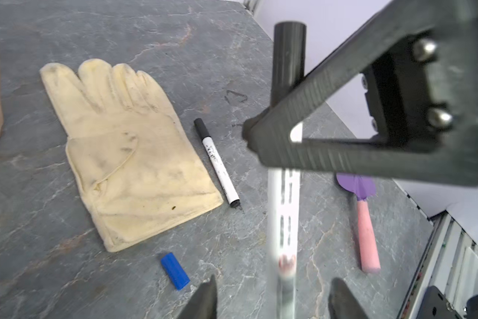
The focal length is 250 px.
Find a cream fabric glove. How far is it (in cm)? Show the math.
Location: (144, 184)
Opposite edges: (70, 166), (175, 113)
Apparent size = sqrt((175 - 70)^2 + (166 - 113)^2) = 118 px
True size: about 13.7 cm
Distance = focal length * true size / apparent size = 250 * 13.7 / 118 = 29.0 cm
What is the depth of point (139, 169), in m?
0.30
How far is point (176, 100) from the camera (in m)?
0.39
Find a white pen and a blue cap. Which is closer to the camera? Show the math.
White pen: at (233, 199), depth: about 32.0 cm
Blue cap: at (169, 263), depth: about 25.3 cm
Compare the depths: 25.3 < 32.0
Answer: blue cap
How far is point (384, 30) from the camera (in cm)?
7.6
